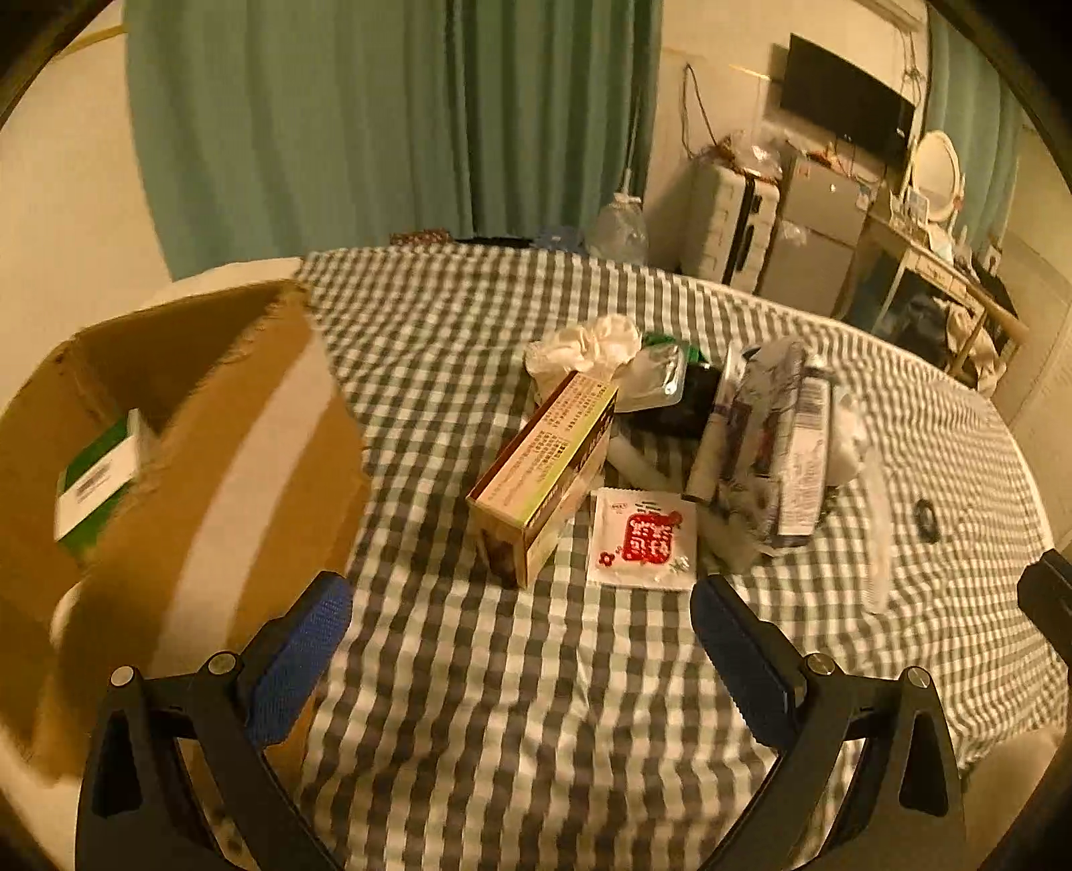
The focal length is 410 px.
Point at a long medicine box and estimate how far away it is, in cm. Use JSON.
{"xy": [542, 468], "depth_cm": 18.6}
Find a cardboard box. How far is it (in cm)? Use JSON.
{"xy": [202, 468], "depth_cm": 10.3}
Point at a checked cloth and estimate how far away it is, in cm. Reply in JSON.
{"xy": [469, 668], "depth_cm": 19.0}
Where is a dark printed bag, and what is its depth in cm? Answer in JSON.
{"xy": [770, 435], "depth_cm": 20.8}
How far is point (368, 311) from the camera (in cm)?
37.4
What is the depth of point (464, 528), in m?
0.240
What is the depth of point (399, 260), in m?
0.403
